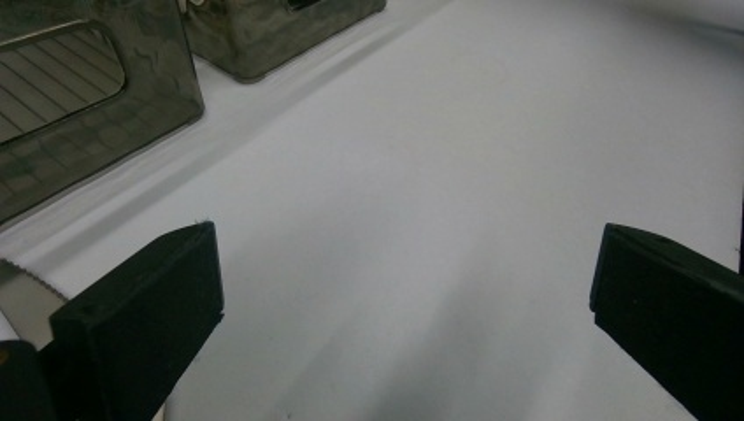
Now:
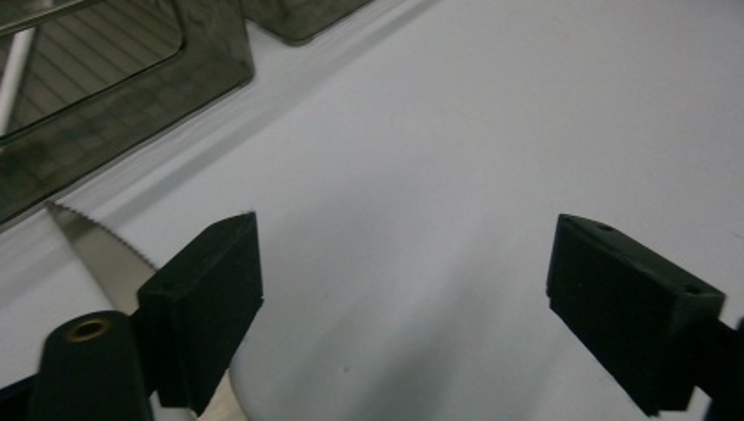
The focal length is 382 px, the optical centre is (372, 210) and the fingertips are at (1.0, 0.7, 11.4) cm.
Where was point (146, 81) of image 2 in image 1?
[88, 119]
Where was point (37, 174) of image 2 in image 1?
out of view
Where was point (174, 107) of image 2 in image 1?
[117, 146]
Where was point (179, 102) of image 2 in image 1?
[123, 140]
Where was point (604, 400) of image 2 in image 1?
out of view
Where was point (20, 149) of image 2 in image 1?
out of view
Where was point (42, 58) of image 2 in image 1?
out of view
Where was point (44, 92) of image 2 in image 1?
out of view
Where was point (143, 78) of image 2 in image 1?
[84, 115]
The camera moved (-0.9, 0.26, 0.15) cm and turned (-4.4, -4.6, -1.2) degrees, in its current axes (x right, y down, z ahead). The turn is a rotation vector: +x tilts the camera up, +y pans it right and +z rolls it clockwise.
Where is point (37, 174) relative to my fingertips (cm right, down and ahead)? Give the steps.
In image 1: out of view, so can't triangulate
Depth ≈ 14.5 cm
Right of the camera = (x − centre x) × depth / focal length = (37 − 372) × 14.5 / 382 = -12.7 cm
Down from the camera = (y − centre y) × depth / focal length = (174 − 210) × 14.5 / 382 = -1.4 cm
From the fingertips = (right, down, depth) − fingertips = (-12.7, -1.4, 14.5) − (1.0, 0.7, 11.4) = (-13.7, -2.1, 3.1) cm
Between the fingers? no
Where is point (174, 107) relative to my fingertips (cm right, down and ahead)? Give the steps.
In image 1: (117, 146)
Lens distortion: small
Corrected for the turn = (117, 146) rotated by (4.4, 4.6, 1.2) degrees = (157, 114)
Parallax in x = 157 − 174 = -17 px
Pixels from centre = 157 − 372 = -215 px
Depth = (focal length × move right − pixels from centre × move ahead) / parallax = (382 × (-0.9) − (-215) × 0.15) / (-17) = (-343.8 − (-32.25)) / (-17) = -311.55 / (-17) = 18.3 cm
Right of the camera = (x − centre x) × depth / focal length = (174 − 372) × 18.3 / 382 = -9.5 cm
Down from the camera = (y − centre y) × depth / focal length = (107 − 210) × 18.3 / 382 = -4.9 cm
From the fingertips = (right, down, depth) − fingertips = (-9.5, -4.9, 18.3) − (1.0, 0.7, 11.4) = (-10.5, -5.6, 6.9) cm
Between the fingers? no
